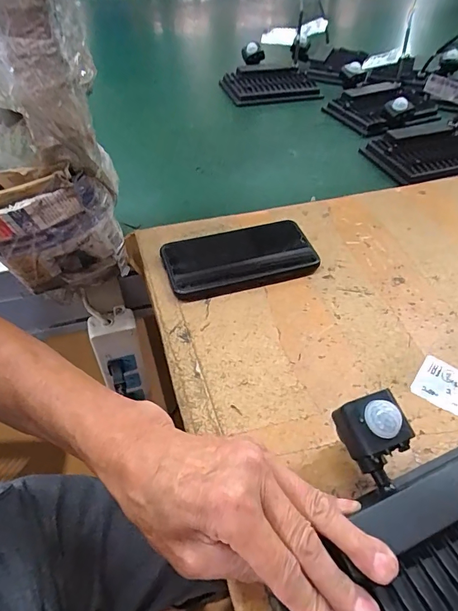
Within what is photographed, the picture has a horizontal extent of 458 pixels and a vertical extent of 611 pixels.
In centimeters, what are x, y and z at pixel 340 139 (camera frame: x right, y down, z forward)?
(20.2, -30.0, 73.0)

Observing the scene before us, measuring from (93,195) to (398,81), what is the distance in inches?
29.81

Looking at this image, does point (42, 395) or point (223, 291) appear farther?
point (223, 291)

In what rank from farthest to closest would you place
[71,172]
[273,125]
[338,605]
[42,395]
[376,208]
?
[273,125]
[376,208]
[71,172]
[42,395]
[338,605]

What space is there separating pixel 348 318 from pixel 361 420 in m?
0.147

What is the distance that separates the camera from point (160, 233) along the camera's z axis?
1.507 feet

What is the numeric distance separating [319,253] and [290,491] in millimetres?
272

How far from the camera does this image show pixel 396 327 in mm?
376

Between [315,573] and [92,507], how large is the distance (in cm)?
33.7

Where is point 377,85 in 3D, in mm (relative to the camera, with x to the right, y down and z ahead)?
(312, -463, 846)

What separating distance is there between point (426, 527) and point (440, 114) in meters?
0.729

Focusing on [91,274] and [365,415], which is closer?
[365,415]

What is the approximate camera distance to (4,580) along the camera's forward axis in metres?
0.355

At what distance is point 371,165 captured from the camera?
659mm

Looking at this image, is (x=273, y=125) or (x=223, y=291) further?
(x=273, y=125)

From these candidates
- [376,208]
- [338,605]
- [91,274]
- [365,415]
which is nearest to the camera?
[338,605]

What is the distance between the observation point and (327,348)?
36.0cm

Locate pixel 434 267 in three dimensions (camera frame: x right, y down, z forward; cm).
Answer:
(22.0, -4.1, 43.1)

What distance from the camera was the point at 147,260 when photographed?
431 mm

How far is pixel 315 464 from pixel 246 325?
5.40 inches

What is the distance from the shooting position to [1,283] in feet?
1.557

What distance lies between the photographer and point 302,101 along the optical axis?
857mm

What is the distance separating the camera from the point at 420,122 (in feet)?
2.387
